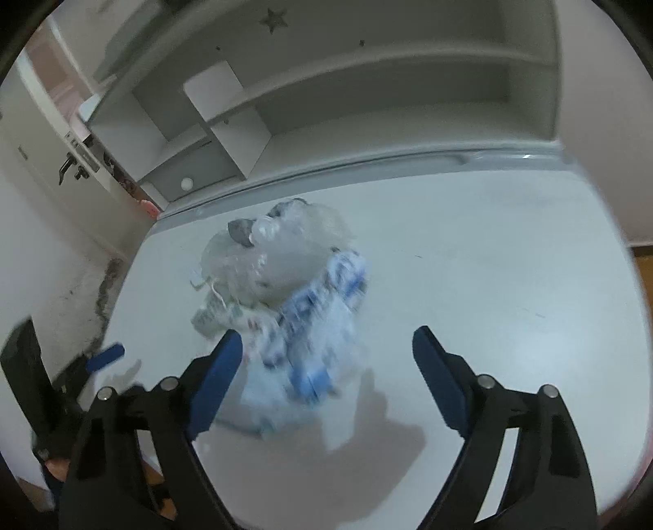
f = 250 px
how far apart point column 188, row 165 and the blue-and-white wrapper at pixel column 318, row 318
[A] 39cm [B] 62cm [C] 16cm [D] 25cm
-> [A]
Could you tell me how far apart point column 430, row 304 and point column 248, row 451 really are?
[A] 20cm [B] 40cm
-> [A]
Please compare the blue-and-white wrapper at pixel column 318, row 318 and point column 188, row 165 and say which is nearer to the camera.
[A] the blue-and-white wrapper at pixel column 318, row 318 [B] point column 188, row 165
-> [A]
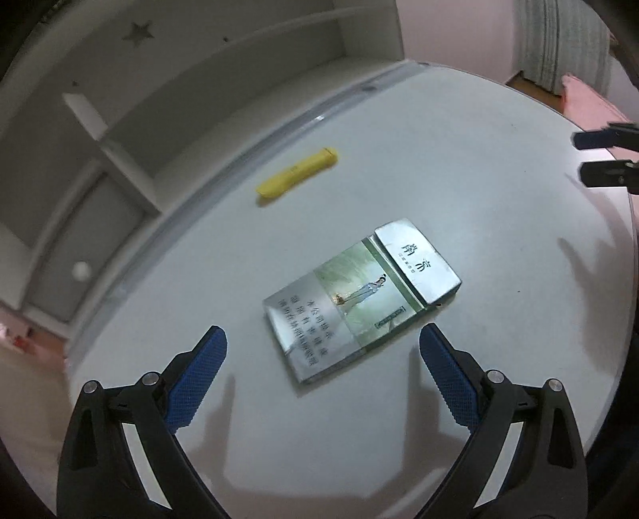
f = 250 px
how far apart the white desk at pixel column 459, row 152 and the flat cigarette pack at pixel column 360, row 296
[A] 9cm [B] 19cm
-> [B]
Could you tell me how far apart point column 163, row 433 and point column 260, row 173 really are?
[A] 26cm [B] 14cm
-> [A]
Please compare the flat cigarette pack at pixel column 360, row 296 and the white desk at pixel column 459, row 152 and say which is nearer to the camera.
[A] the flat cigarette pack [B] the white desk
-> [A]
